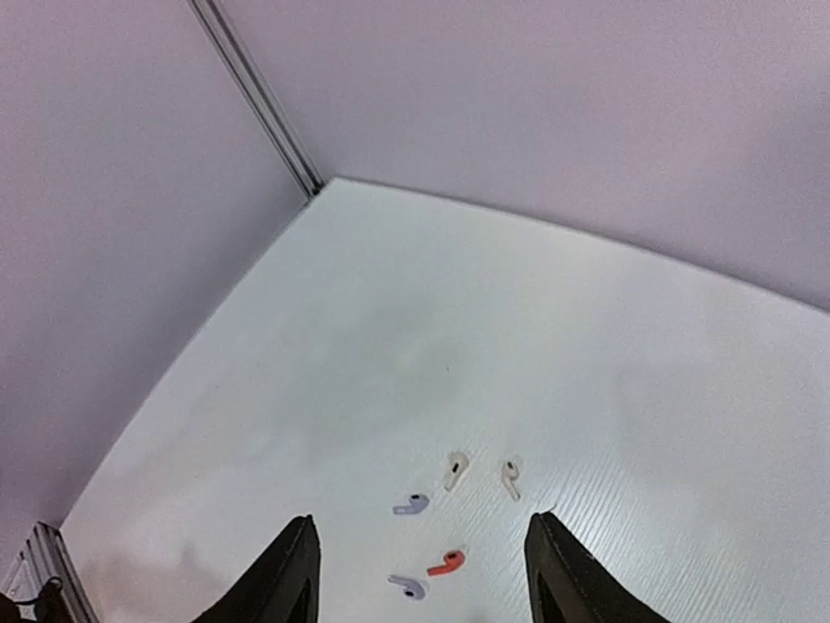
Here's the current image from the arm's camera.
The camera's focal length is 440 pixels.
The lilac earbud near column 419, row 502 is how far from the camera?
34.0 cm.
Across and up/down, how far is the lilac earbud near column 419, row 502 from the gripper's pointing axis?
Right 0.2 cm, down 19.9 cm.
